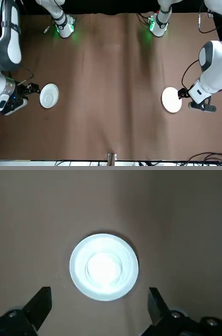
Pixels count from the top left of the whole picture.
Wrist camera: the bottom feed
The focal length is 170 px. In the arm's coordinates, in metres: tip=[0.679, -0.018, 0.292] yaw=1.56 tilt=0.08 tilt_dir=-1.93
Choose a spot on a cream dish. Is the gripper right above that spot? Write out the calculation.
Cream dish: pixel (104, 266)
Spot straight below the gripper: (116, 245)
Offset right in the picture ~ -0.033 m
Offset up in the picture ~ -0.060 m
Picture right, in the arm's axes = (cos(yaw), sin(yaw)) = (cos(1.56), sin(1.56)) = (0.011, 1.000)
Picture up, in the arm's axes = (-sin(yaw), cos(yaw)) = (-1.000, 0.011)
Move = offset right * picture right + offset up * picture up = -0.033 * (0.011, 1.000) + (-0.060) * (-1.000, 0.011) = (0.060, -0.034) m
Target = tip + move = (0.679, -0.018) + (0.060, -0.034) = (0.739, -0.052) m
Length of the move = sqrt(0.060**2 + (-0.034)**2) = 0.069 m
Lined up (within 0.02 m)? 0.069 >= 0.02, so no
